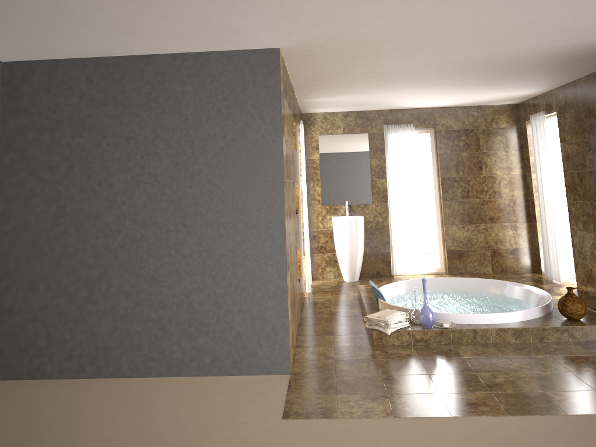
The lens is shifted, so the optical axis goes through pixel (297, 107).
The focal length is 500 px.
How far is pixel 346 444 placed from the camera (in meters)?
2.70

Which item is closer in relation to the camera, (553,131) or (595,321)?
(595,321)

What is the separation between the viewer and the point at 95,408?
10.7ft

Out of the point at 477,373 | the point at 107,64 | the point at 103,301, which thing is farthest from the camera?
the point at 107,64

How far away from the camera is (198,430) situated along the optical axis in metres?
2.92

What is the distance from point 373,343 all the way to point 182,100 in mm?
2623

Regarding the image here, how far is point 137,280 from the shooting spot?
3891 millimetres

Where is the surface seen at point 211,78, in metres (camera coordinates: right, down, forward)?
(-0.70, -0.24, 4.10)

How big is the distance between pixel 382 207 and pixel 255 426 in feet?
16.1

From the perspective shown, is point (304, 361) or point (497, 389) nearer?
point (497, 389)

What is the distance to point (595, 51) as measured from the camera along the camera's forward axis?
15.2 feet

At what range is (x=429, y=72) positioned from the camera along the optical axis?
5.26m

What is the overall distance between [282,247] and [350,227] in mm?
3447

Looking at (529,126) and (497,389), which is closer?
(497,389)

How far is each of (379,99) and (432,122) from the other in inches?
52.4

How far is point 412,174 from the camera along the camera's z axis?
25.0 feet

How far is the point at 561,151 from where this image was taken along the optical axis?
639 cm

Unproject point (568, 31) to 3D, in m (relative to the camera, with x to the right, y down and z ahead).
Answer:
(2.13, -0.60, 3.96)

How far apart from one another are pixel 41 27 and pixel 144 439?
2621 mm

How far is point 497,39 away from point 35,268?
162 inches

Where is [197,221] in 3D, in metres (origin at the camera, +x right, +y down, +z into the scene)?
(-0.79, 0.89, 3.93)

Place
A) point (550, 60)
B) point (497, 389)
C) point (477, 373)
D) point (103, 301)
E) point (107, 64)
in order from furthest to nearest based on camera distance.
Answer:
1. point (550, 60)
2. point (107, 64)
3. point (103, 301)
4. point (477, 373)
5. point (497, 389)

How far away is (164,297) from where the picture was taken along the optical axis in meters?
3.86
